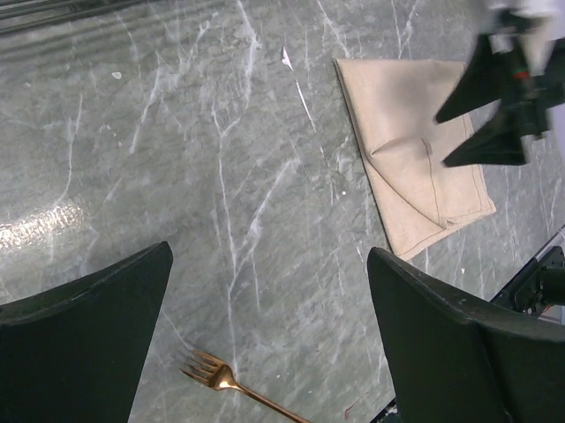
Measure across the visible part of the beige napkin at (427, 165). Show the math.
Actual span ≈ 25.3 cm
Edges: (398, 60), (447, 234)
Span in the image = √((447 − 398)² + (234 − 60)²) = 181 px
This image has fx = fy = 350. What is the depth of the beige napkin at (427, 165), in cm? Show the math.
Depth = focal length × actual span / span in the image = 350 × 25.3 / 181 = 48.9 cm
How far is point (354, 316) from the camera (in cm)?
39.4
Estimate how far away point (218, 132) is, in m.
0.330
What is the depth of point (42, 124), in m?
0.259
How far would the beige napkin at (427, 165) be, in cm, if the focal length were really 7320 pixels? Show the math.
Depth = focal length × actual span / span in the image = 7320 × 25.3 / 181 = 1023.2 cm
